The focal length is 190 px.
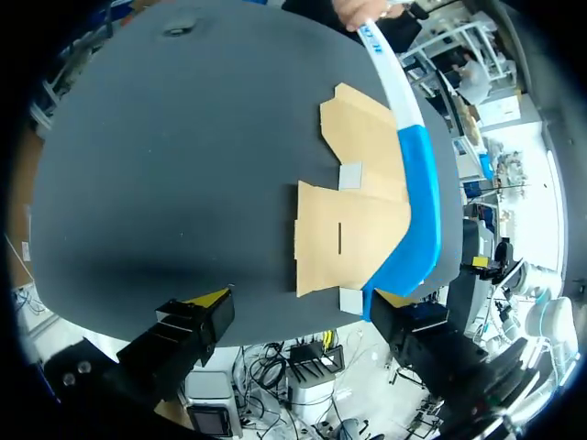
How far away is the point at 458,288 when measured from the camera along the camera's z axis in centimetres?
85.7

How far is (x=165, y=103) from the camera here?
0.163 meters

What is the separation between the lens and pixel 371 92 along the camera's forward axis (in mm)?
341

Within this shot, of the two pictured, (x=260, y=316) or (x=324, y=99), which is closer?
(x=260, y=316)

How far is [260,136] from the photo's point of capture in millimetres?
225

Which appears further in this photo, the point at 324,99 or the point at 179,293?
the point at 324,99

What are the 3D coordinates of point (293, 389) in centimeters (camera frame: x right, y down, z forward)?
(-4.2, 87.6, 76.3)

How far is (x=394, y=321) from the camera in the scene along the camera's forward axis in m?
0.073

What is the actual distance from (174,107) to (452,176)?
826 millimetres

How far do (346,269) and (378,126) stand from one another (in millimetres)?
288

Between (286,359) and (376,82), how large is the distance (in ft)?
4.156

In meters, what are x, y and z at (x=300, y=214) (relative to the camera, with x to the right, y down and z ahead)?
(-0.002, -0.015, 0.241)

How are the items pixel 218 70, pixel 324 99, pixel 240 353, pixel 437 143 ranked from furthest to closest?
pixel 240 353
pixel 437 143
pixel 324 99
pixel 218 70

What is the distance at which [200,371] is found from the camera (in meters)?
0.682

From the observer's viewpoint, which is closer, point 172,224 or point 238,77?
point 172,224

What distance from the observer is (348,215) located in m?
0.283

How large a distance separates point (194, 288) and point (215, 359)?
89.0cm

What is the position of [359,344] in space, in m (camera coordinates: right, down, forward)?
(0.456, 0.940, 1.283)

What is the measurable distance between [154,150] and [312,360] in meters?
1.228

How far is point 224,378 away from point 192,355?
1.018 metres

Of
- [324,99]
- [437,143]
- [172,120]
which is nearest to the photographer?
[172,120]

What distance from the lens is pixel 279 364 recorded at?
0.875 m

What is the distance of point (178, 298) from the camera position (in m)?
0.171
